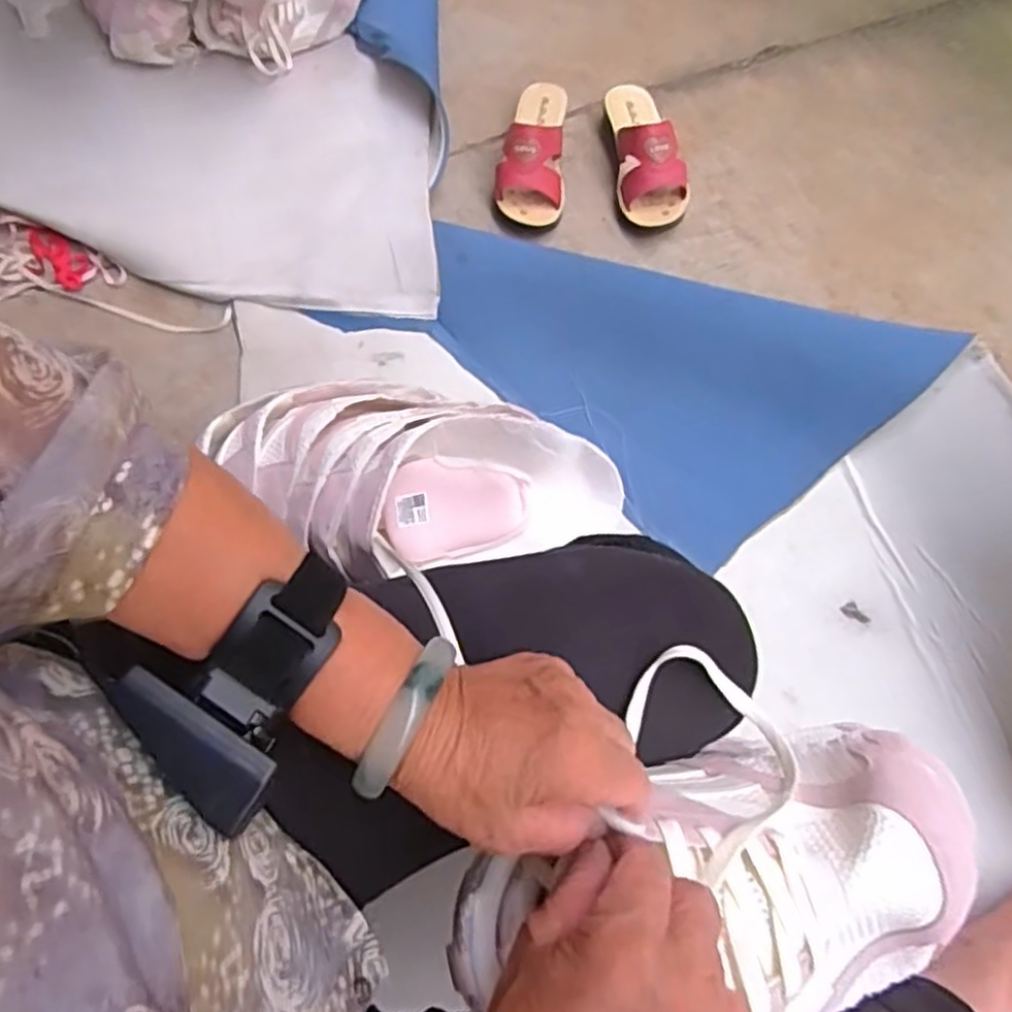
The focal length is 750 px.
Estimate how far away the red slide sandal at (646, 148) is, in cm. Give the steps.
Edge pixels: (638, 85), (658, 229)
Real size parallel to the image plane ≈ 18.5 cm
Size in pixels = √((658 − 638)² + (229 − 85)²) = 145 px
Distance = focal length × real size ÷ size in pixels = 750 × 18.5 ÷ 145 = 95.7 cm
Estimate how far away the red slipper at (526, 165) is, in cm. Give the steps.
Edge pixels: (533, 83), (528, 229)
Real size parallel to the image plane ≈ 18.9 cm
Size in pixels = √((533 − 528)² + (229 − 83)²) = 146 px
Distance = focal length × real size ÷ size in pixels = 750 × 18.9 ÷ 146 = 97.1 cm
